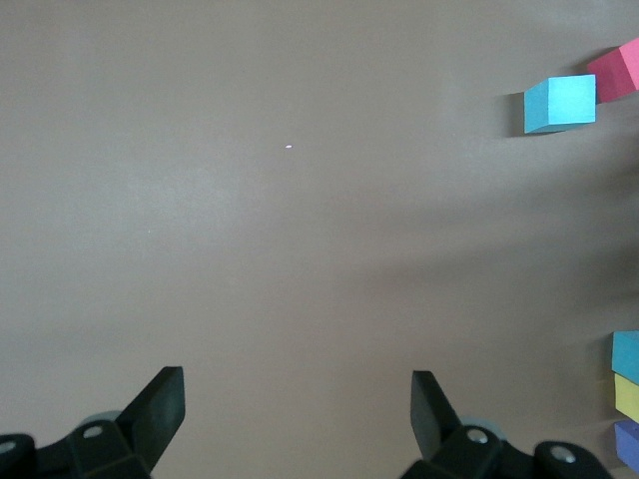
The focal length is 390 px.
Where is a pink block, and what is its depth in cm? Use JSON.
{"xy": [615, 70], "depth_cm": 50.6}
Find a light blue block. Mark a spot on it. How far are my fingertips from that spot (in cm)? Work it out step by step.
Where the fingertips would meet: pixel (298, 390), depth: about 16.4 cm
Light blue block: pixel (560, 104), depth: about 49.1 cm
Ahead = object depth - fingertip depth = 49.1 - 16.4 = 32.7 cm
Right of the fingertips: about 31.5 cm
Down from the fingertips: about -24.1 cm
Straight-line distance = sqrt(ahead^2 + right^2 + down^2) = sqrt(32.7^2 + 31.5^2 + (-24.1)^2) = 51.4 cm
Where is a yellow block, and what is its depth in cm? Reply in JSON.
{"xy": [622, 393], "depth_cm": 58.2}
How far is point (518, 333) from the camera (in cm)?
58.3
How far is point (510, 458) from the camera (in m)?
0.102
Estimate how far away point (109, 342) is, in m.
0.572
